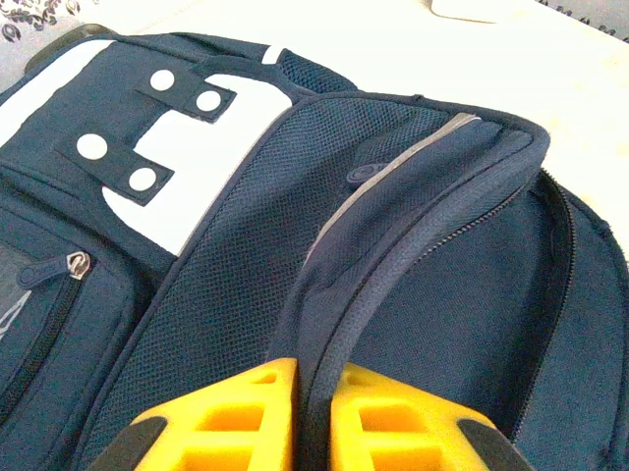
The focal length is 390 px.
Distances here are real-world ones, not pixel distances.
Question: For the log: distance between the point at <243, 367> and the point at <106, 84>?
Answer: 19.8 cm

Question: How far would I have to move to get from the point at <370, 17> to the point at <529, 383> in a straight line?
Answer: 42.5 cm

Question: The point at <529, 383> and the point at <129, 97>: which is further from the camera?
Answer: The point at <129, 97>

Question: From the camera, how far is the point at <106, 84>?
Answer: 24.0 cm

Question: For my depth test, please say which of the point at <260, 369> and the point at <370, 17> is the farther object.
Answer: The point at <370, 17>

